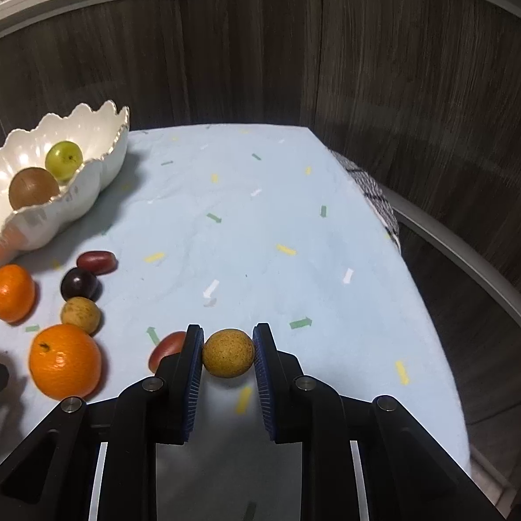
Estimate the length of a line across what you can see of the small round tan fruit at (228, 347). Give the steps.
Real size: about 2.0 cm
Endpoints: (228, 328), (228, 378)
Apparent size = 378 - 328 = 50 px
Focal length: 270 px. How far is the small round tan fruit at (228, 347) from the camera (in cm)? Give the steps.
Distance from the camera = focal length * real size / apparent size = 270 * 2.0 / 50 = 10.8 cm
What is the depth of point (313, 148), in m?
0.295
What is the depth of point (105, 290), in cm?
18.4
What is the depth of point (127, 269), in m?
0.196
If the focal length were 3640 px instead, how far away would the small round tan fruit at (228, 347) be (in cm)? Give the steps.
Distance from the camera = focal length * real size / apparent size = 3640 * 2.0 / 50 = 145.6 cm
